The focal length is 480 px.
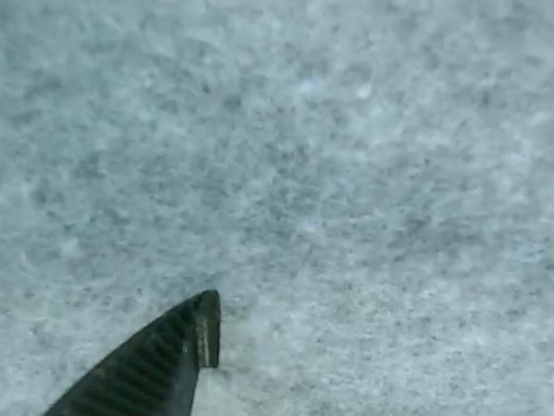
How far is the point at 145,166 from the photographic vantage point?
109mm

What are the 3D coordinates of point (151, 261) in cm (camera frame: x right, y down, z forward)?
(-3.1, 1.3, 11.8)

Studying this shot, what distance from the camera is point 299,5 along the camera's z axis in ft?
0.32

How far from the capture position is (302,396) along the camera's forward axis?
0.14 metres

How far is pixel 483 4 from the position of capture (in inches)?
3.82

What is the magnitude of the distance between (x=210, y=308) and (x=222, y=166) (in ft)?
0.12

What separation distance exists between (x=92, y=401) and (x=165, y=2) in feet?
0.26

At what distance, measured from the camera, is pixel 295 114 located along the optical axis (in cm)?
10.5

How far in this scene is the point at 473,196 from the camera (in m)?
0.11

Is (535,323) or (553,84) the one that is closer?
(553,84)

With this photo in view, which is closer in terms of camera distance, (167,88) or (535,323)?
(167,88)

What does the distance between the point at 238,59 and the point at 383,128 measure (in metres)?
0.04

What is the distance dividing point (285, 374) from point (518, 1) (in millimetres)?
104

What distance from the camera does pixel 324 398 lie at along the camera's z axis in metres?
0.14

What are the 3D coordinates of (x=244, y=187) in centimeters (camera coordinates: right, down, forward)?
(-0.7, -0.5, 11.1)

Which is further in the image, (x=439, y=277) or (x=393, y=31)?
(x=439, y=277)

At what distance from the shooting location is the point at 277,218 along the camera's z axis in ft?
0.38

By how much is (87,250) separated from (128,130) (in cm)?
3.3

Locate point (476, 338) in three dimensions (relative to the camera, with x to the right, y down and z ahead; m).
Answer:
(0.053, 0.034, 0.128)

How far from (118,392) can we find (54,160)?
53mm

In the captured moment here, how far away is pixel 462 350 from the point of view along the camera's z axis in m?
0.13
